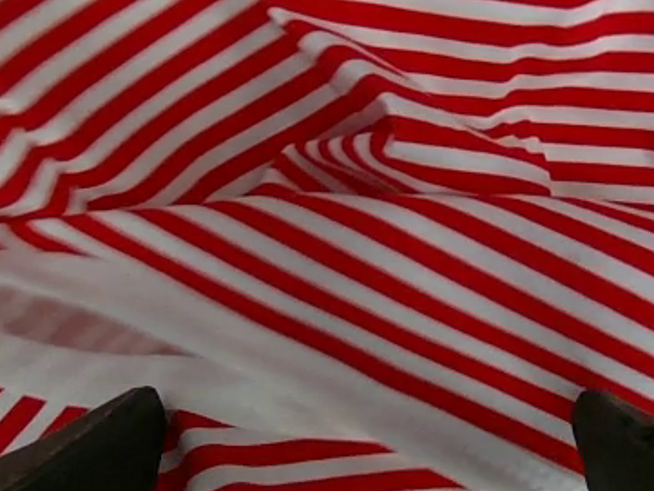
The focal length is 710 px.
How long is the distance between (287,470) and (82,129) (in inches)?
3.43

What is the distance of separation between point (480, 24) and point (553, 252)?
0.173ft

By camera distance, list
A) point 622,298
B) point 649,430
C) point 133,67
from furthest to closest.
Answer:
point 133,67 → point 622,298 → point 649,430

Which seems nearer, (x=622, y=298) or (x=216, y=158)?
(x=622, y=298)

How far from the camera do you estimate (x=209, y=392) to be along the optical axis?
0.153 meters

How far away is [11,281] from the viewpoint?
0.163 m

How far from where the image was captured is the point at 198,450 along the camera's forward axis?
0.511ft

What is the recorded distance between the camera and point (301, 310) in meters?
0.150

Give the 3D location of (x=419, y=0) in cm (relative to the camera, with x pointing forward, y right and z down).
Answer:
(15.5, 2.0, -5.2)

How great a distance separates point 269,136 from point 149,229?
35mm

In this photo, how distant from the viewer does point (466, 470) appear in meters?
0.145

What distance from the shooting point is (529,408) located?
0.476ft

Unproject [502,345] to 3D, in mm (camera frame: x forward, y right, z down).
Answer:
(145, 37, 21)

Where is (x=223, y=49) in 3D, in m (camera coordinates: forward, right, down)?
(0.163, -0.022, -0.043)

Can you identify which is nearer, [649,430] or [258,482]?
[649,430]

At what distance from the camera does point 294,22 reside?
6.26 inches

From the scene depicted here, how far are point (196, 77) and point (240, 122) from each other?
1.3cm

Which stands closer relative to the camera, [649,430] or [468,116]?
[649,430]

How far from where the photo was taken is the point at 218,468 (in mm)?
155

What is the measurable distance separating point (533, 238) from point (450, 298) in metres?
0.021

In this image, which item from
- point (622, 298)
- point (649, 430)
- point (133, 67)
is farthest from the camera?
point (133, 67)

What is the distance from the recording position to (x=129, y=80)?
0.529 ft

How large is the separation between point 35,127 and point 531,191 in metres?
0.108
